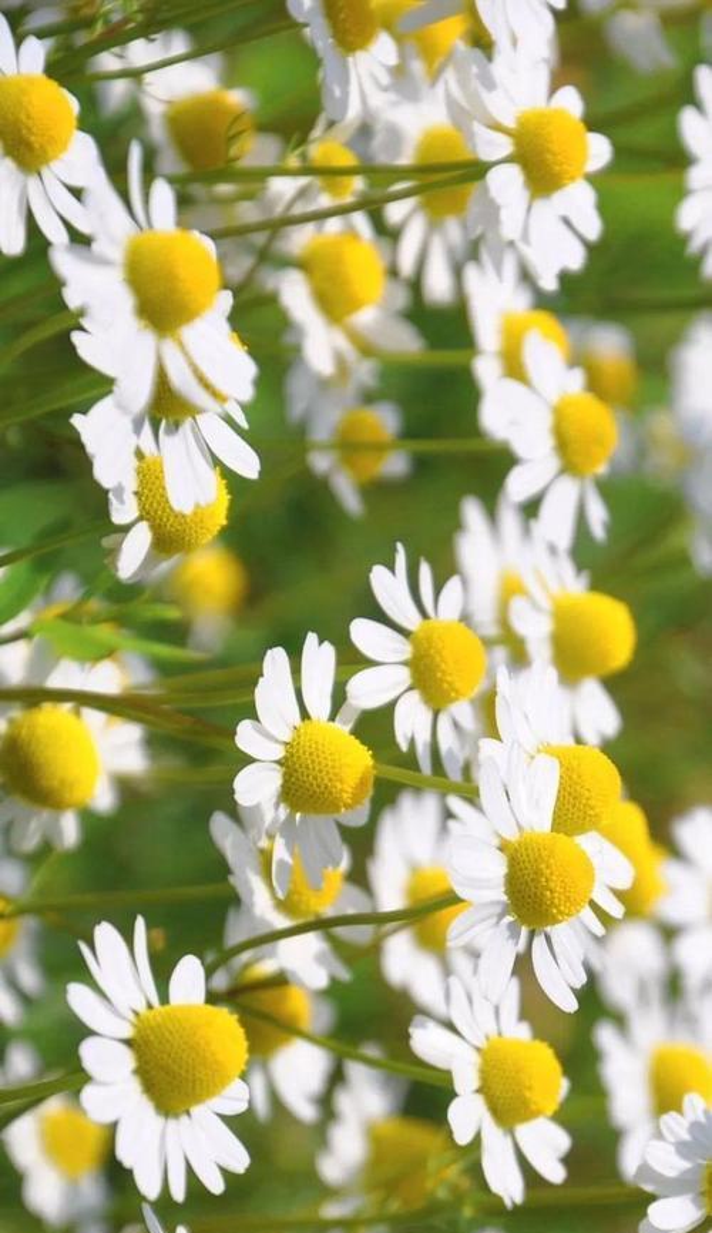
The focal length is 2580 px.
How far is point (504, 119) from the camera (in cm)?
20.6
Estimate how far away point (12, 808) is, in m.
0.20
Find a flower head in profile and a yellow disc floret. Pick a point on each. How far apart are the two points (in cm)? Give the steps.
Flower head in profile: at (161, 1068), depth: about 17.7 cm
Yellow disc floret: at (187, 1055), depth: about 17.8 cm
Difference across the image: about 0.2 cm
Depth difference = 17.8 - 17.7 = 0.1 cm
Distance = sqrt(difference across the image^2 + depth difference^2) = sqrt(0.2^2 + 0.1^2) = 0.2 cm
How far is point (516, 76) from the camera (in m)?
0.21
